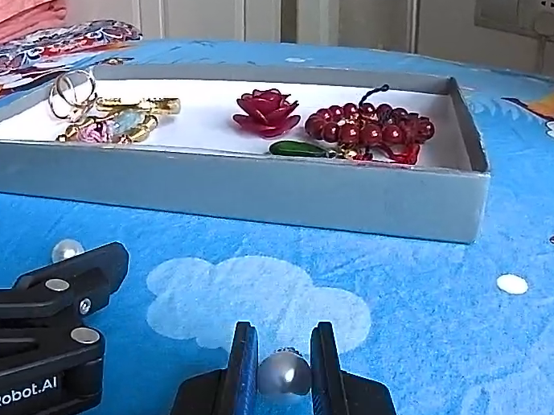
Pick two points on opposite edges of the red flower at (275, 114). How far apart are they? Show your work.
Real size ≈ 4.0 cm
Edges: (238, 105), (299, 121)
Size in the image = √((299 − 238)² + (121 − 105)²) = 63 px
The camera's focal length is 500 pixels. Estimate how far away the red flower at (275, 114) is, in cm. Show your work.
Distance = focal length × real size / size in the image = 500 × 4.0 / 63 = 31.7 cm
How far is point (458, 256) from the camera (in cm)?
19.4
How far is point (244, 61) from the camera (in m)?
0.52
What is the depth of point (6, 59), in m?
0.78
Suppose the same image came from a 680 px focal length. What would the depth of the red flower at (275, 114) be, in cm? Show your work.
Distance = focal length × real size / size in the image = 680 × 4.0 / 63 = 43.2 cm
